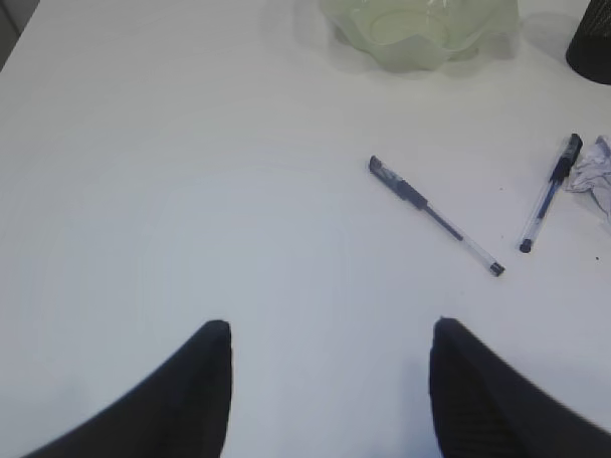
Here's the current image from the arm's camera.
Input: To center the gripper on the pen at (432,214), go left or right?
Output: right
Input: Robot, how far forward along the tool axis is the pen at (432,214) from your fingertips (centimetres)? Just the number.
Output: 29.2
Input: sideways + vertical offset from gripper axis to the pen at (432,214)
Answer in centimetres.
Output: 8.9 to the right and 6.9 down
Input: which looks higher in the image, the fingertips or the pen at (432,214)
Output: the pen at (432,214)
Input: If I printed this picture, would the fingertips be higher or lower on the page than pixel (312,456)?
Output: higher
